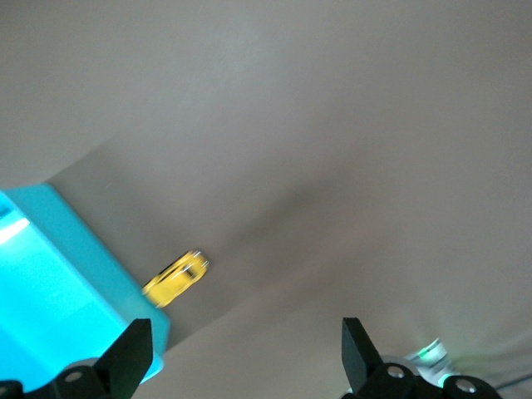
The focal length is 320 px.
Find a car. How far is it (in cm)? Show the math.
Pixel: (176, 278)
Edges: (150, 299), (204, 256)
Size in the image = √((204 − 150)² + (299 − 256)²) = 69 px
True size ≈ 11.6 cm
Depth = focal length × true size / size in the image = 320 × 11.6 / 69 = 53.8 cm
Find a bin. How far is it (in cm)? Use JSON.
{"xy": [66, 249], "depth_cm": 41.4}
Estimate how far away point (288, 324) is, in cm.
57.2
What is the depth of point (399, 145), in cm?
50.3
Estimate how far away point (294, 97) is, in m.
0.473
